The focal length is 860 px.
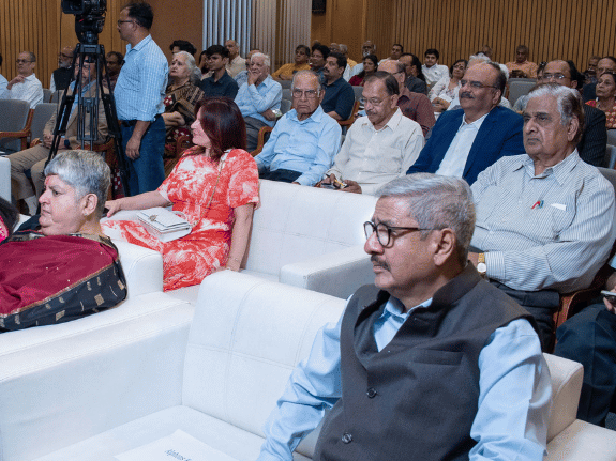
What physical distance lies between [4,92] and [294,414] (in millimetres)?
7477

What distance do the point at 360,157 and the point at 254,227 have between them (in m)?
1.44

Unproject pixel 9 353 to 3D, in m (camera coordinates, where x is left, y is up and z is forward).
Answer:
(0.78, -0.32, 2.18)

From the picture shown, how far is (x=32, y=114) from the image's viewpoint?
686 cm

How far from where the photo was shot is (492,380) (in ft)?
5.40

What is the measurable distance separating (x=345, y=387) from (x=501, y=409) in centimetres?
32

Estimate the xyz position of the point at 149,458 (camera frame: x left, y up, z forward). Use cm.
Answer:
(40, -58, 217)

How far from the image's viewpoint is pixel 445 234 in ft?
5.79

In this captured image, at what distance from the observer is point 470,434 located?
1678 mm

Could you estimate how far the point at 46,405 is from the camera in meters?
2.15

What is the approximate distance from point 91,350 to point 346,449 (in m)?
0.86

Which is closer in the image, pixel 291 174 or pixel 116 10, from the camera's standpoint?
pixel 291 174

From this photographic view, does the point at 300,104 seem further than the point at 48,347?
Yes

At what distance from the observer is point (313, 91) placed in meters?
5.06

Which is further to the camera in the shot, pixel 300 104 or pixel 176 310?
pixel 300 104

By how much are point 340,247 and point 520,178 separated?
2.40ft

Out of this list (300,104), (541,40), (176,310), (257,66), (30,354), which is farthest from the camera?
(541,40)

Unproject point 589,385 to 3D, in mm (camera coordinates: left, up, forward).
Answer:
(-825, -459, 2653)

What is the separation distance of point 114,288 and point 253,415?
596 mm

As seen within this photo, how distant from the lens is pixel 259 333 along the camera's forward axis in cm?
229

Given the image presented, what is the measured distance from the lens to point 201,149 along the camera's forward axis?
3.77 m

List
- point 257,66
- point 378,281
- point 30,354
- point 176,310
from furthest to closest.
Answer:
point 257,66, point 176,310, point 30,354, point 378,281

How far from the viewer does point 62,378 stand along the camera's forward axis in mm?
2182
